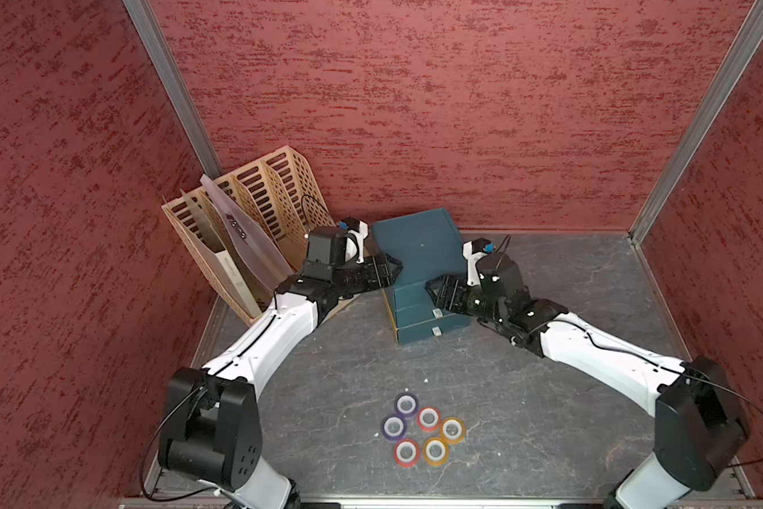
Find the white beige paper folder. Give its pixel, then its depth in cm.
(217, 245), 78.6 cm
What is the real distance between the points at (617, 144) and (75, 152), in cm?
112.7
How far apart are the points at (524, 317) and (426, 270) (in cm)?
27.3
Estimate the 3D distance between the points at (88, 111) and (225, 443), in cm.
62.5
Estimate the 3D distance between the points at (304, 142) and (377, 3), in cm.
37.6
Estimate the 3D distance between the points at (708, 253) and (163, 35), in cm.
129.2
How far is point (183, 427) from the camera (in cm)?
45.2
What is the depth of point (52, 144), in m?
0.630
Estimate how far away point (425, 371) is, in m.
0.957
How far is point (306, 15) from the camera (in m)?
0.815
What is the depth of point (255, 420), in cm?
47.2
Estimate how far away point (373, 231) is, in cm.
92.4
